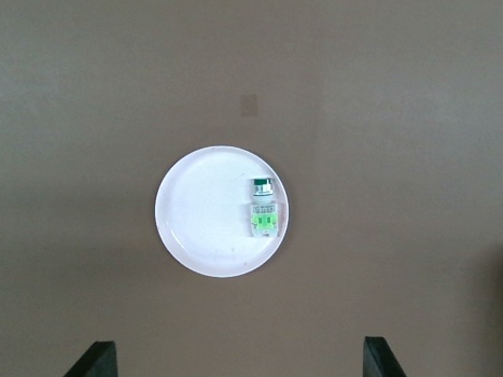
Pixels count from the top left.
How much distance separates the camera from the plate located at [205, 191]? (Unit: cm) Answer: About 59.3 centimetres.
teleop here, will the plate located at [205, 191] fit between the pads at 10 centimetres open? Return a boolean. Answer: False
